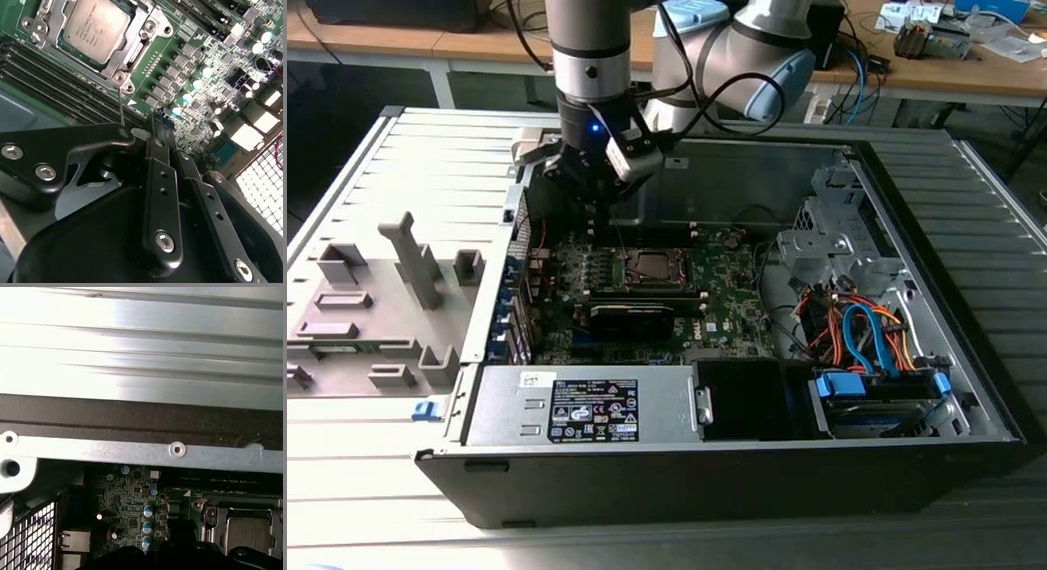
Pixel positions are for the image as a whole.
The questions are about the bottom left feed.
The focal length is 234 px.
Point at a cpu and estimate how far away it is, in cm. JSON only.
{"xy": [248, 535], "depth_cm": 21.0}
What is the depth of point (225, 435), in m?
0.069
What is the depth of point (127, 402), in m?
0.068
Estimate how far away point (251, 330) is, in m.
0.242
